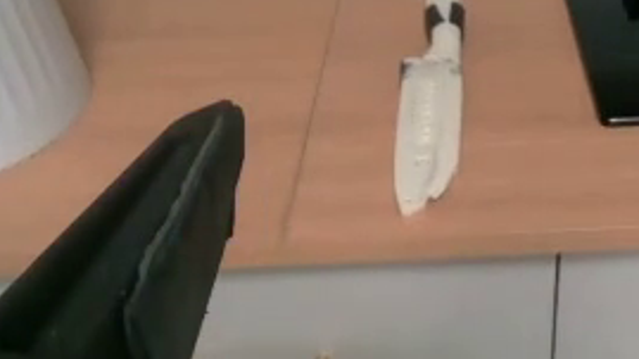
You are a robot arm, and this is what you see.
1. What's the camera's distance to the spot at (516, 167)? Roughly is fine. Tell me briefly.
Around 45 cm.
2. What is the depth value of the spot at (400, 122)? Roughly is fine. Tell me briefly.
That's 49 cm.
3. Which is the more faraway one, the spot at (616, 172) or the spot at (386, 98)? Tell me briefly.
The spot at (386, 98) is the more distant one.
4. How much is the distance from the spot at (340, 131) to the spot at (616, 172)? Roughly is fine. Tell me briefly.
Roughly 18 cm in a straight line.
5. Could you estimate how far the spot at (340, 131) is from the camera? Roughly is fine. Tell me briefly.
Close to 50 cm.
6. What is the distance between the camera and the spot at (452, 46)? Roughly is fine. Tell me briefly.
I'd say 53 cm.
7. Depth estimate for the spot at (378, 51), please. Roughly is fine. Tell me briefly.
That's 58 cm.
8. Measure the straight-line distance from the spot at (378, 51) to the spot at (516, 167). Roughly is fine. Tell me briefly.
About 17 cm.
